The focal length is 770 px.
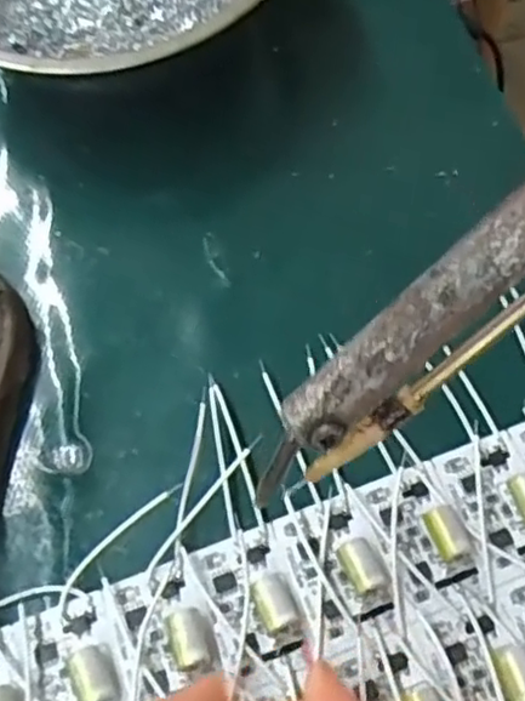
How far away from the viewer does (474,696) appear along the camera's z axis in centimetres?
17.7

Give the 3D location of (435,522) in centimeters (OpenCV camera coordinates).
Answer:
(4.3, 4.2, 18.8)

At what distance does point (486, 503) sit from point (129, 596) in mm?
93

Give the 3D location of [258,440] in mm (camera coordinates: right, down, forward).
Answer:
(-1, 24, 209)

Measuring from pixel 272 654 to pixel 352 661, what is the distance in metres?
0.019

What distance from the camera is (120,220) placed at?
9.89 inches

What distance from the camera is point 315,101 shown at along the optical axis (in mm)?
272

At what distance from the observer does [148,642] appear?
0.186 metres

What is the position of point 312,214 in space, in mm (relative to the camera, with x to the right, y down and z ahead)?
(16, -44, 248)

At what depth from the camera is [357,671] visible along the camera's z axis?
0.180m

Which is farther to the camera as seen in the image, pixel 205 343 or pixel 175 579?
pixel 205 343

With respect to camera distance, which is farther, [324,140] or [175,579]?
[324,140]

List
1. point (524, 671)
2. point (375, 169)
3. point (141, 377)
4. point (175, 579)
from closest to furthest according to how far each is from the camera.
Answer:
point (524, 671) < point (175, 579) < point (141, 377) < point (375, 169)

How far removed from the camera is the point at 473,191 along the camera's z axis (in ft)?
0.791

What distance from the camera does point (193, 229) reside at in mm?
246

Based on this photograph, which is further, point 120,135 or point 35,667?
point 120,135

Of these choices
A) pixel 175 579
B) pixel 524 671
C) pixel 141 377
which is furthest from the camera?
pixel 141 377

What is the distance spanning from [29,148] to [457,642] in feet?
0.681

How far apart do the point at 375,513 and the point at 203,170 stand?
130 millimetres

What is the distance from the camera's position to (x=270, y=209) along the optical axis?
9.83 inches

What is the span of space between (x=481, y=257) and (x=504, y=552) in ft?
0.289

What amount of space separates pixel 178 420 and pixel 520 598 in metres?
0.100

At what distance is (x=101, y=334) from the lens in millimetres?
230
